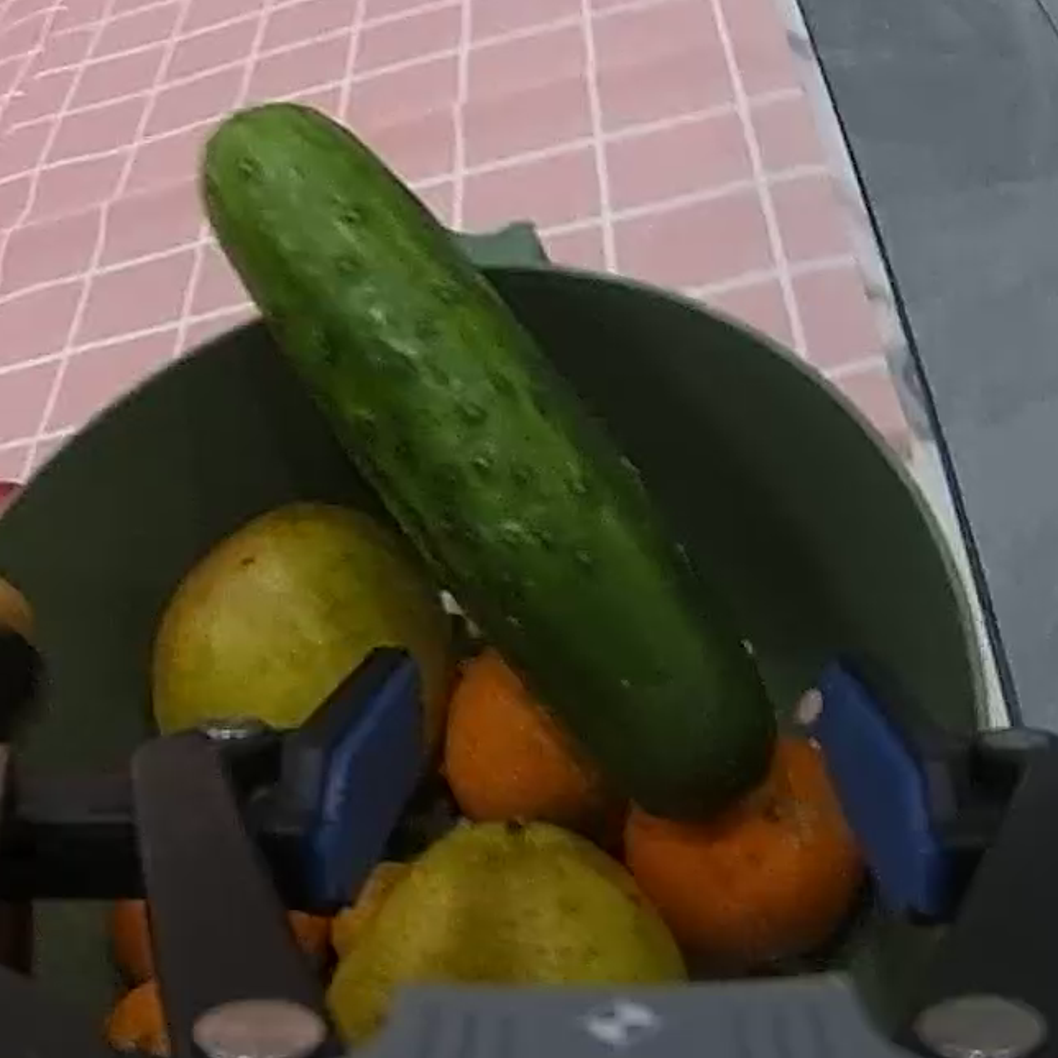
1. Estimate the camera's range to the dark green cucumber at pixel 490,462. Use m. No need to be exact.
Its depth is about 0.19 meters.
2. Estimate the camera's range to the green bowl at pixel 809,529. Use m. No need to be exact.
Its depth is about 0.22 meters.
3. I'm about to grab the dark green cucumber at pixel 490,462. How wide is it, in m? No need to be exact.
0.04 meters wide.
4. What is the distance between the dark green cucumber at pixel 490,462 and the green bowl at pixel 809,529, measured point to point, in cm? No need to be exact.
The distance is about 6 centimeters.
